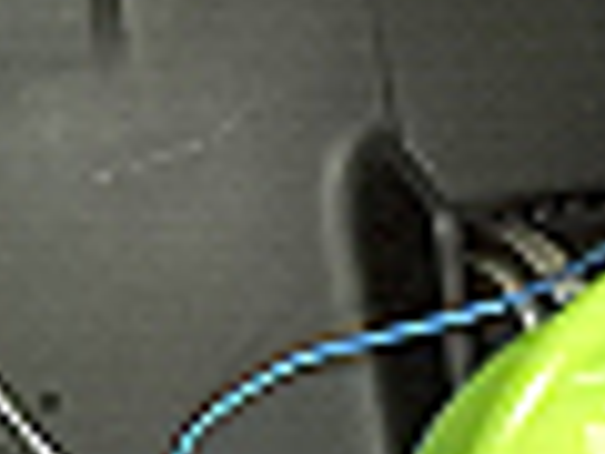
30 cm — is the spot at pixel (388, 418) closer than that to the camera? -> no
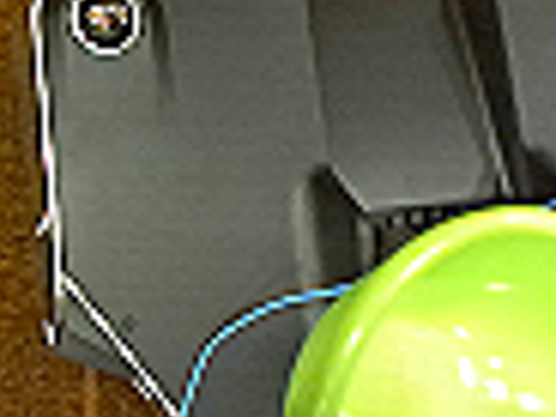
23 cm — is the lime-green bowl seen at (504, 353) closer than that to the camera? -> yes
